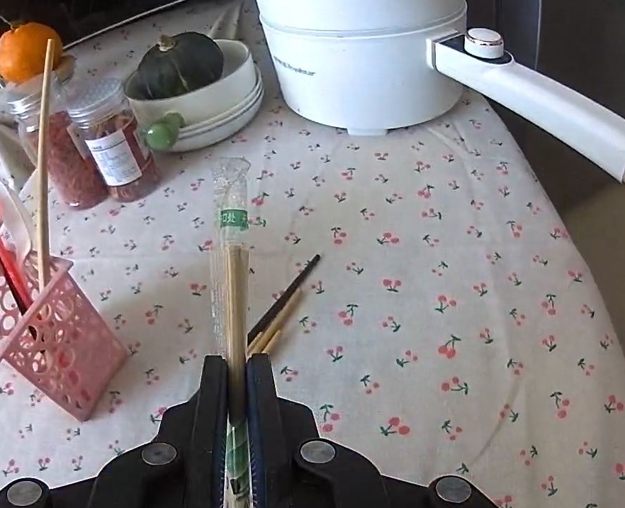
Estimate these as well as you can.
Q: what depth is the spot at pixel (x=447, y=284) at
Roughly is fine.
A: About 311 millimetres
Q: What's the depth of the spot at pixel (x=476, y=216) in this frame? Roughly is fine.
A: About 352 millimetres
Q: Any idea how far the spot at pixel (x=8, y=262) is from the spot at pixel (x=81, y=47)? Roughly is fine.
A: About 440 millimetres
